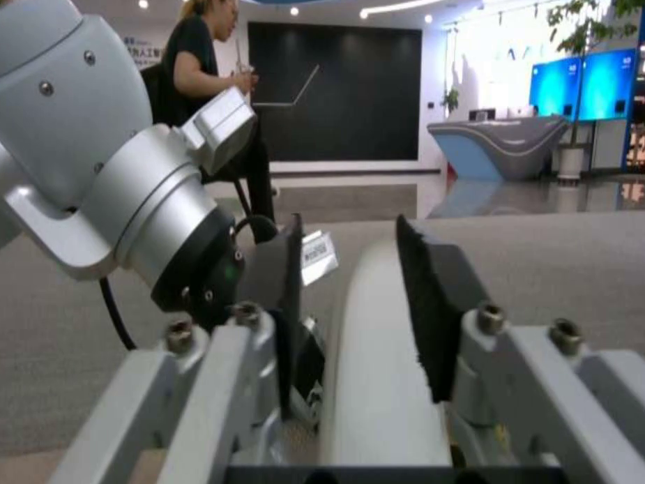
Seen from the camera, the surface at (595,284) lies at a depth of 160.0 centimetres.
Looking through the camera, the surface at (33,397) is about 95.7 centimetres away.
Looking through the camera, the surface at (54,360) is about 109.2 centimetres away.
The segment joining the surface at (509,233) and the surface at (22,369) has a length of 289.1 centimetres.
The surface at (47,395) sits 95.2 centimetres from the camera.
Looking at the surface at (8,427) and the surface at (509,233), the one further back is the surface at (509,233).
